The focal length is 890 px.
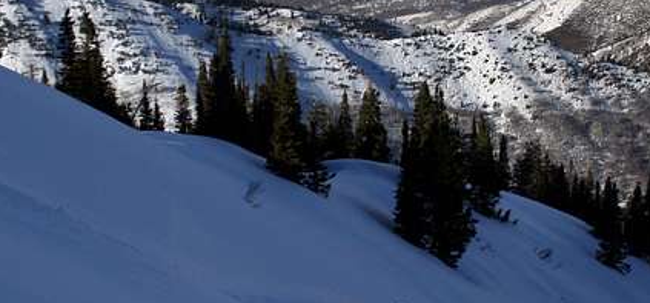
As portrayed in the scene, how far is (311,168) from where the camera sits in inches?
1790

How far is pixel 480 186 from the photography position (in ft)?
206

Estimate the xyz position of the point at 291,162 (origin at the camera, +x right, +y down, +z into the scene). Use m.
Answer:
(-1.67, 0.49, 44.40)

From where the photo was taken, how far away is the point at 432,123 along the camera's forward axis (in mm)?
51002

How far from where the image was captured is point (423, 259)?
4086 centimetres

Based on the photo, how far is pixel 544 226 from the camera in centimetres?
6611

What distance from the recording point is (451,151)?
48.6 m

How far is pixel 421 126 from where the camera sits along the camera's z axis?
5805cm

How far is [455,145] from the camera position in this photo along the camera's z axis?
56.6 m

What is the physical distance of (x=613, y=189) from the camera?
79654mm

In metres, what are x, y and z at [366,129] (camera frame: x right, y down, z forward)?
(3.53, -1.89, 74.93)
